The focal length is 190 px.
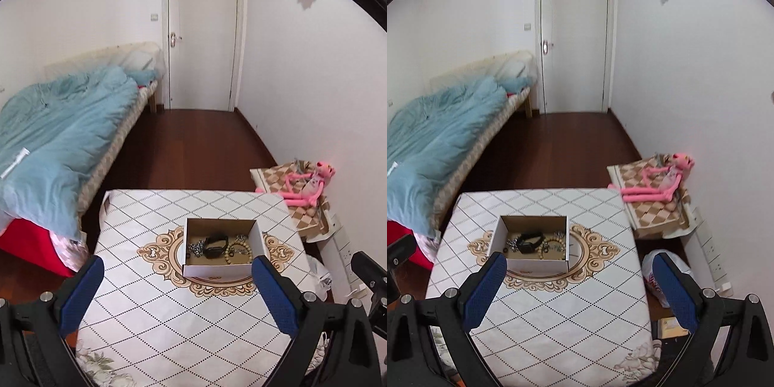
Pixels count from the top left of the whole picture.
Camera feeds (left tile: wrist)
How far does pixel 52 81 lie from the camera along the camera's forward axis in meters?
1.320

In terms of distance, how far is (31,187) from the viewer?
1.225 ft

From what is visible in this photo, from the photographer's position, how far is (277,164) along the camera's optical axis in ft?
4.693

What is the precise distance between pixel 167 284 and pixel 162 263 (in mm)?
54

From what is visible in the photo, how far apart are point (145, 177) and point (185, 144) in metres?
0.559

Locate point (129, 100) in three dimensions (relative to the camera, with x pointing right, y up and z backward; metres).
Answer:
(-0.378, 0.584, -1.029)

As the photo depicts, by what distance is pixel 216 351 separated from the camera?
0.925 ft

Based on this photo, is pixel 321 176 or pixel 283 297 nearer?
pixel 283 297

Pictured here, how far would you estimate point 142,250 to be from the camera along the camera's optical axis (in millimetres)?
442

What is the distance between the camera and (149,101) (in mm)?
2144

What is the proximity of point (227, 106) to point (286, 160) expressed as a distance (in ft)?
4.762

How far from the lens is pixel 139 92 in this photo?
1.285m

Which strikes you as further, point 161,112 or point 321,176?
point 161,112

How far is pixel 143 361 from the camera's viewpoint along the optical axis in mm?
253

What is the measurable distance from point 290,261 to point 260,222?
147mm

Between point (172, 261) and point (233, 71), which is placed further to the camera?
point (233, 71)

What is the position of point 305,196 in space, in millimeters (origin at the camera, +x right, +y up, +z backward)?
(597, -12, -886)
